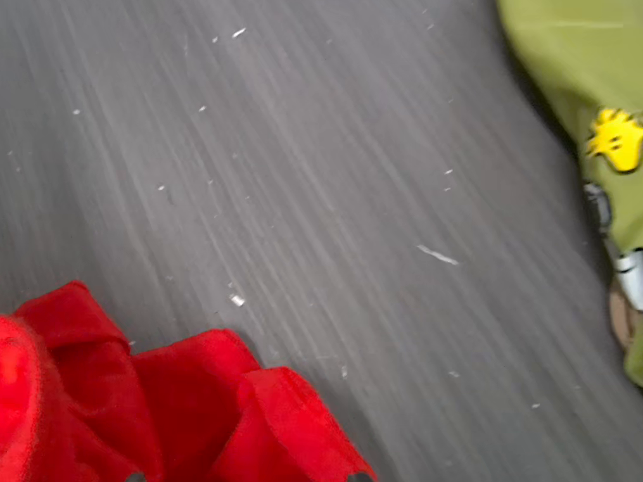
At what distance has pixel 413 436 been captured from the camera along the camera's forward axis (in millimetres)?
208

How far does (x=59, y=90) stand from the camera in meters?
0.231

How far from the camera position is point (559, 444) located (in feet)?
0.744

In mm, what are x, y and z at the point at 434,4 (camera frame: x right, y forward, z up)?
(83, 348, 170)

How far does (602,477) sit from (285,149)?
22.2cm

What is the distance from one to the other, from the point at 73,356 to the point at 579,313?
0.863 feet

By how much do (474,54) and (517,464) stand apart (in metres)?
0.255

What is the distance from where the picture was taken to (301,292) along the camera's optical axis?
22.2 cm

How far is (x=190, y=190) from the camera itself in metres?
0.228

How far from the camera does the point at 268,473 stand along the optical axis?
15.4 centimetres

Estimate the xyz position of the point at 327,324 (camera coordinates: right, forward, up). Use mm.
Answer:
(1, 219, -40)

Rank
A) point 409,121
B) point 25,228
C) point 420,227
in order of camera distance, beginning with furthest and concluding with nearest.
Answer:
1. point 409,121
2. point 420,227
3. point 25,228

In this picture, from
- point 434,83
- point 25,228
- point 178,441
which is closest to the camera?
point 178,441

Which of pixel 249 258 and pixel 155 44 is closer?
pixel 249 258

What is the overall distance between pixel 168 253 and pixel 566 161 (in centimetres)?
26.2

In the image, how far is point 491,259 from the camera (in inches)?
10.31

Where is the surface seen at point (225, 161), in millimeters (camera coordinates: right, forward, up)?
(-58, 242, 43)

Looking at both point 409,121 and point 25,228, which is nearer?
point 25,228

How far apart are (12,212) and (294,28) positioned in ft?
0.701

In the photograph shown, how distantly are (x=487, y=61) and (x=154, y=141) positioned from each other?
0.245m

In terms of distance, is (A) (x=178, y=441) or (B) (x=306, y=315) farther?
(B) (x=306, y=315)

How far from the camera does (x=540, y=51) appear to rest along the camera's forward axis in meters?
0.280

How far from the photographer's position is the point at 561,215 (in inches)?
11.36
